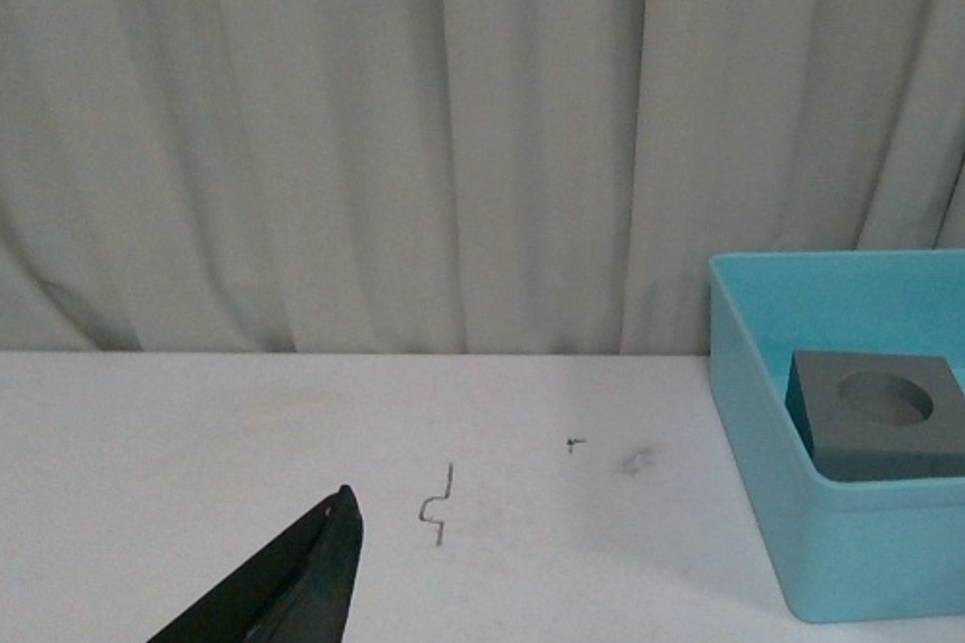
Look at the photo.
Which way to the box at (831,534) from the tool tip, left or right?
right
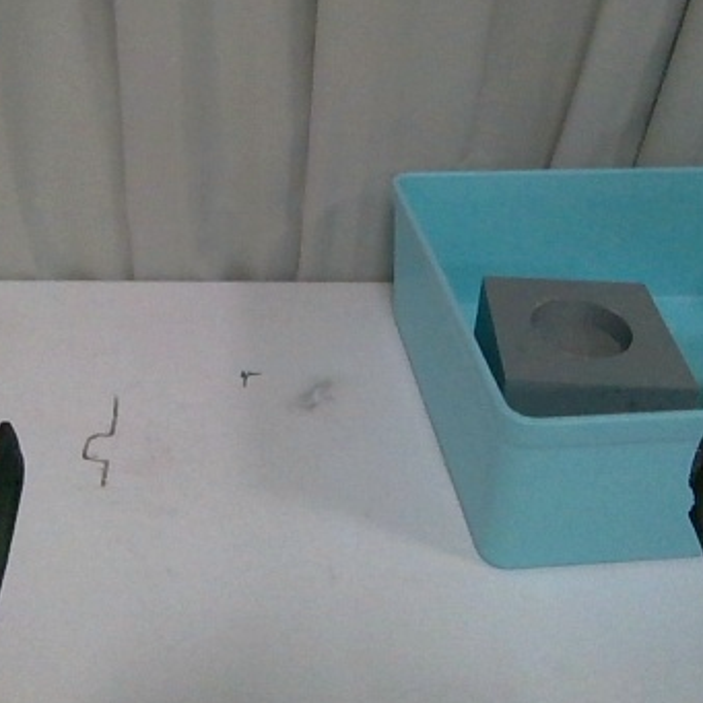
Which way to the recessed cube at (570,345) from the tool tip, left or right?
right
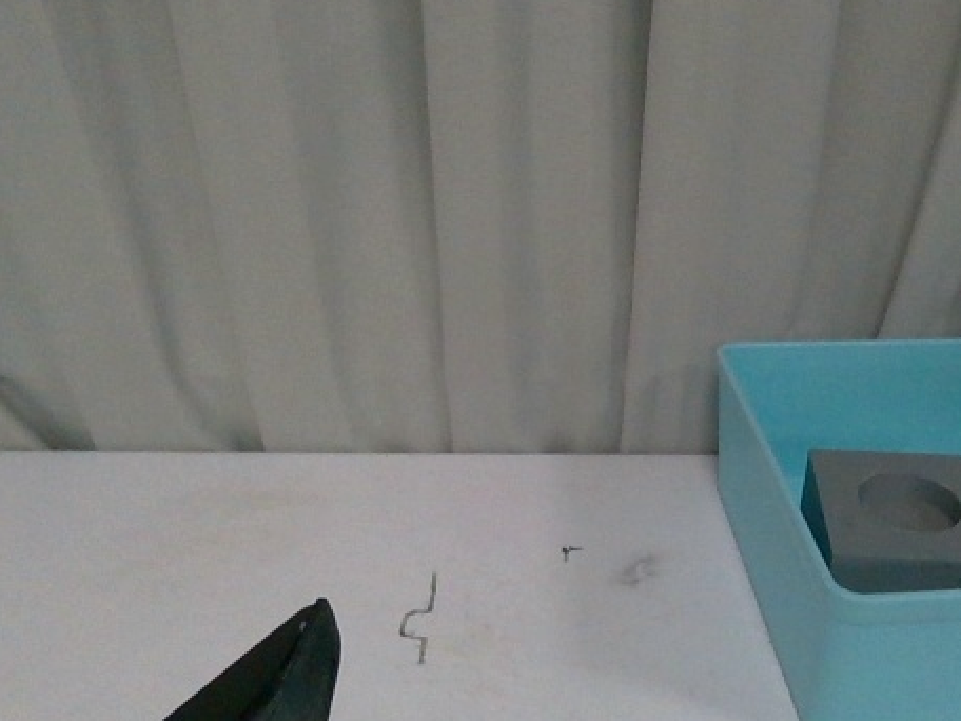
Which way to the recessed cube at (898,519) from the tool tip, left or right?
right
